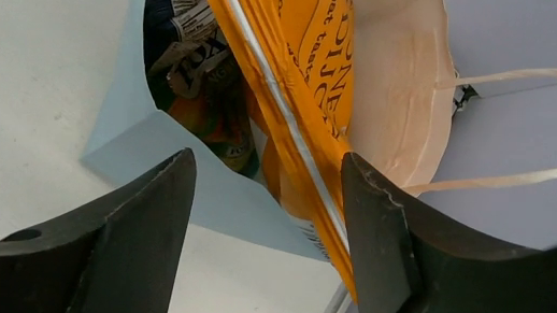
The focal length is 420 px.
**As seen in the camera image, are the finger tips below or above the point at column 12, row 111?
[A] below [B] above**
[A]

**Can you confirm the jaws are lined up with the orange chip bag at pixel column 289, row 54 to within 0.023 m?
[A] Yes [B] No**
[B]

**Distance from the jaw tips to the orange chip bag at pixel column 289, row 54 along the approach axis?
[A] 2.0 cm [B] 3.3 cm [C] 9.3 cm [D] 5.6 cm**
[A]

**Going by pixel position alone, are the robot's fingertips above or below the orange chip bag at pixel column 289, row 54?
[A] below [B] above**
[A]

